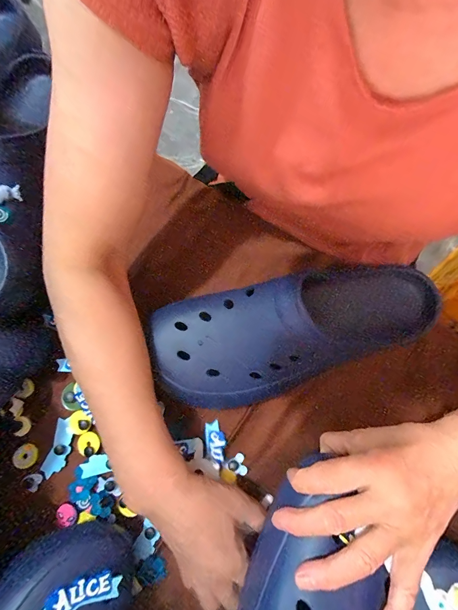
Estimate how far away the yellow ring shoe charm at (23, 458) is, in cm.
32.8
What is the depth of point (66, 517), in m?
0.311
